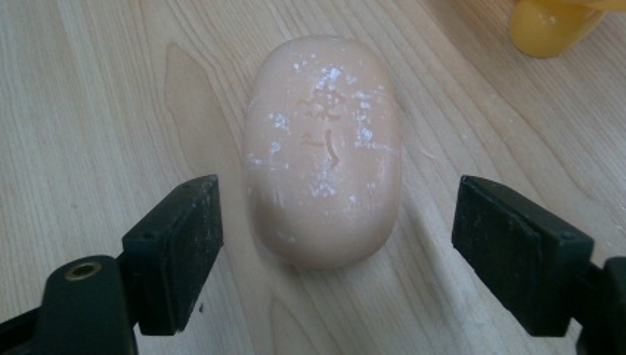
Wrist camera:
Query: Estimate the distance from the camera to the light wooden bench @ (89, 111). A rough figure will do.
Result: 15 cm
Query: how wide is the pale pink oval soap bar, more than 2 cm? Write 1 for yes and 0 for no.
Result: 1
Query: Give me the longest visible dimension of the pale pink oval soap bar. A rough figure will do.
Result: 9 cm
